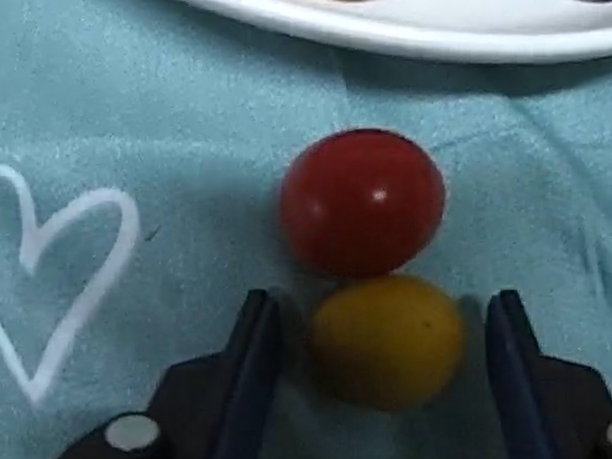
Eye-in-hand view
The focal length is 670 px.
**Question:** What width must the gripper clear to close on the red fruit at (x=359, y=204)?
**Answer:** Roughly 3.0 cm.

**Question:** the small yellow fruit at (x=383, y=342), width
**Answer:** Roughly 2.7 cm.

